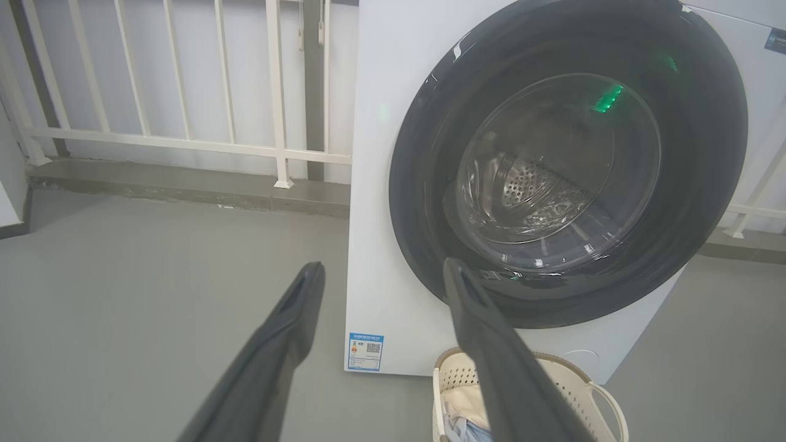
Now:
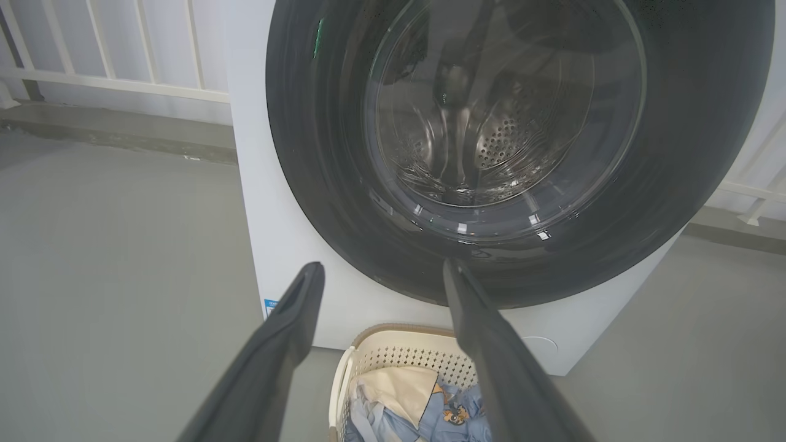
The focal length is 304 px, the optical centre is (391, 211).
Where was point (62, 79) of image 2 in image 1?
[97, 137]
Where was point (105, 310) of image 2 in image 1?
[180, 359]
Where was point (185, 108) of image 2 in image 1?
[214, 161]
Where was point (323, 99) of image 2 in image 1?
[430, 169]
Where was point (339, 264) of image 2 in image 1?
[420, 299]
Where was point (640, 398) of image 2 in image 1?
[670, 399]
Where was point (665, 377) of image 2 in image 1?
[687, 380]
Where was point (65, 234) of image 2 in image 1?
[118, 287]
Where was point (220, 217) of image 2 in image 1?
[263, 262]
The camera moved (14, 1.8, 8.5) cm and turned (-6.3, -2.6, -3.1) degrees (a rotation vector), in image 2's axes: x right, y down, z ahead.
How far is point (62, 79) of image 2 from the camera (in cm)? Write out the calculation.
Same point in image 1: (97, 137)
Lens distortion: too large to triangulate
Depth by eye: about 100.6 cm
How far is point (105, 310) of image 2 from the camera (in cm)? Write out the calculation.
Same point in image 1: (180, 359)
Lens distortion: too large to triangulate
Depth by eye: about 56.4 cm
